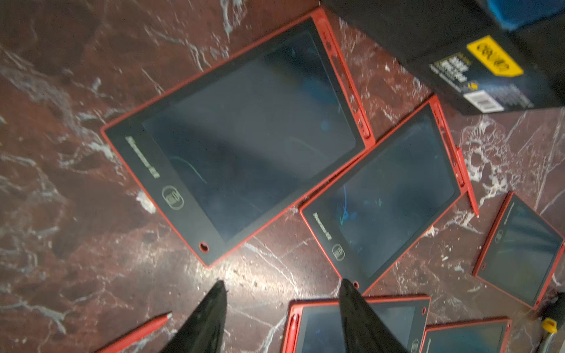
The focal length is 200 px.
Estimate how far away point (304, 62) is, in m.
0.20
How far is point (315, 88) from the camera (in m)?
0.20
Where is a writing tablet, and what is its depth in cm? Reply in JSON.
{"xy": [505, 269], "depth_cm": 33.8}
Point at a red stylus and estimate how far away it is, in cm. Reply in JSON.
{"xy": [154, 324], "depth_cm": 18.3}
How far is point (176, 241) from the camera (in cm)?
18.2
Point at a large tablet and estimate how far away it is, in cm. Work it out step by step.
Position in the image: (226, 148)
Endpoints: (151, 199), (354, 87)
Size in the image = sqrt((354 - 151)^2 + (199 - 87)^2) = 232 px
Physical size ≈ 22.5 cm
Distance = focal length * physical size / size in the image = 200 * 22.5 / 232 = 19.4 cm
